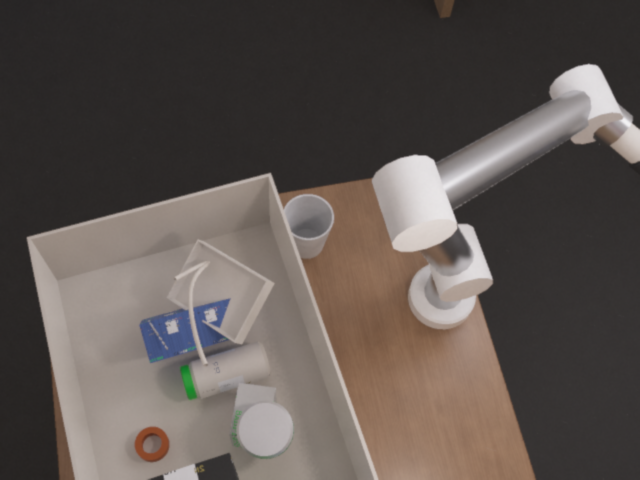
Quick one: depth of the box at 181,330? Tell me briefly.
Answer:
Its depth is about 4.3 ft.
From where the camera stands, is the spot at pixel 499,98 or the jar at 225,371 closer? Tell me briefly.
Answer:
Going with the jar at 225,371.
How much distance lies between the box at 181,330 and the spot at pixel 587,357, point to point? Tell me briefly.
Answer:
Around 4.3 ft.
How far is the can at 265,429 from where the picture was taken? Tell me briefly.
Answer:
It's roughly 4.0 ft from the lens.
